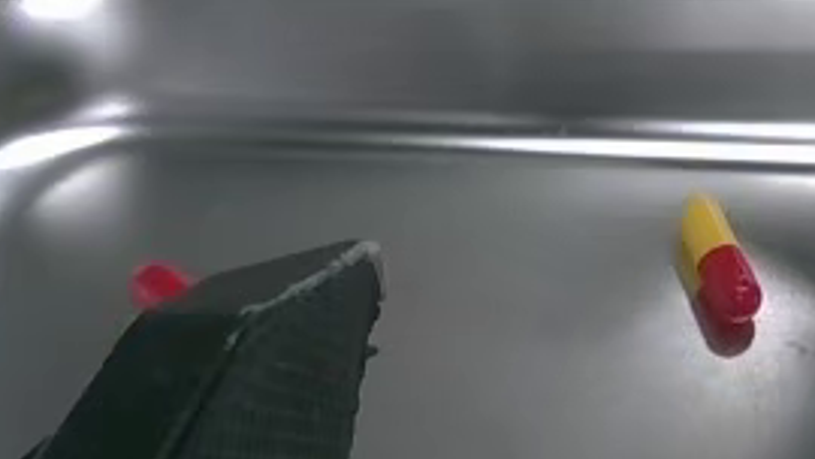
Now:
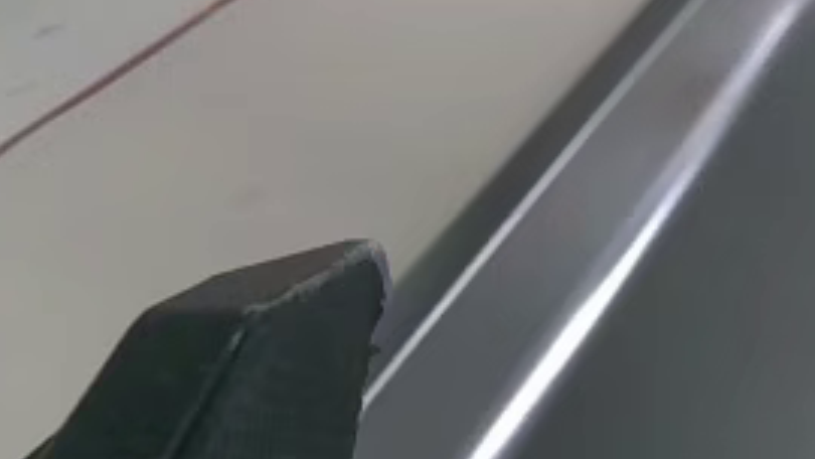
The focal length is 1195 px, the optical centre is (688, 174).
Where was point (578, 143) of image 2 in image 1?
out of view
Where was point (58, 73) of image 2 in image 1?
out of view
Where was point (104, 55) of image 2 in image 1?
out of view
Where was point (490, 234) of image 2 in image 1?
out of view
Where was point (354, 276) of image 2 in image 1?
on the gripper
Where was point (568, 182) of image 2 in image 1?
out of view
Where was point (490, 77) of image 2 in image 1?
out of view
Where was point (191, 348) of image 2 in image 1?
on the gripper
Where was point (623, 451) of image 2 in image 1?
out of view
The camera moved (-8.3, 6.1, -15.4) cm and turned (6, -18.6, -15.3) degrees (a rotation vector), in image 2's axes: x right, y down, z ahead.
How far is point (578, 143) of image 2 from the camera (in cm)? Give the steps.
In image 1: out of view, so can't triangulate
Depth by eye: about 25.9 cm
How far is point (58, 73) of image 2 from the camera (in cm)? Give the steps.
In image 1: out of view, so can't triangulate
Depth by eye: about 30.0 cm
